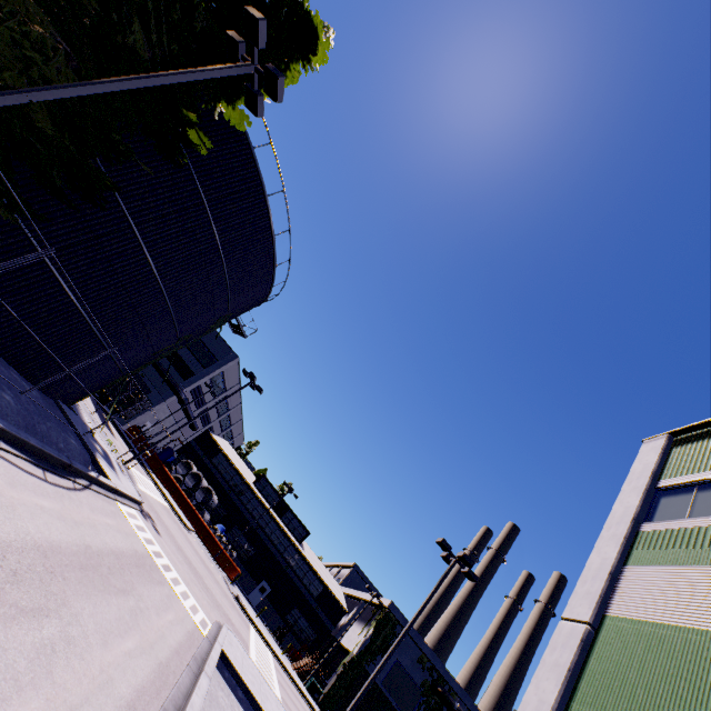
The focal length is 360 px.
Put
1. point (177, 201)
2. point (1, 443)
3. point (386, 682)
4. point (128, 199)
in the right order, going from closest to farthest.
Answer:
1. point (1, 443)
2. point (128, 199)
3. point (177, 201)
4. point (386, 682)

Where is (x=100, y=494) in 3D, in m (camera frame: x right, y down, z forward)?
(-9.69, 5.30, 13.52)

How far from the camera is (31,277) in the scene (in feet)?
40.8

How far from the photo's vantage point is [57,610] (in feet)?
19.8

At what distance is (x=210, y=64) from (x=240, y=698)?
71.9 ft

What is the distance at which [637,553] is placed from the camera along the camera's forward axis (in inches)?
375

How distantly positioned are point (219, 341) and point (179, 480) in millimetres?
17770

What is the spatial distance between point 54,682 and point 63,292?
1278 cm

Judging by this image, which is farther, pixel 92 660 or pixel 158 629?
pixel 158 629

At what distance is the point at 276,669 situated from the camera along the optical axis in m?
25.8

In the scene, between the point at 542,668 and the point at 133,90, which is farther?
the point at 133,90

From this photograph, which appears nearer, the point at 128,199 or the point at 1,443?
the point at 1,443

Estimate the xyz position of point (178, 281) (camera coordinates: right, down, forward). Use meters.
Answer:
(-8.15, -3.40, 16.34)

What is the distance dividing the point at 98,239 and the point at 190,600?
15407mm

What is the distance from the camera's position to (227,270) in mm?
18016

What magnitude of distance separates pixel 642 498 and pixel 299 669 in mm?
41529

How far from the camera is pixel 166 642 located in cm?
959

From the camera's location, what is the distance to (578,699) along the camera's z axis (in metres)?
7.60

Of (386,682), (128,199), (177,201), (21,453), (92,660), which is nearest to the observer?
(92,660)

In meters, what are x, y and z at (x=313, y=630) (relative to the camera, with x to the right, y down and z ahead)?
(-4.97, 32.77, 42.38)

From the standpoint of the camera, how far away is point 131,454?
107 feet

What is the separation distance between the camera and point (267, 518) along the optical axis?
154 ft

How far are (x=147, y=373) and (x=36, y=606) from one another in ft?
139
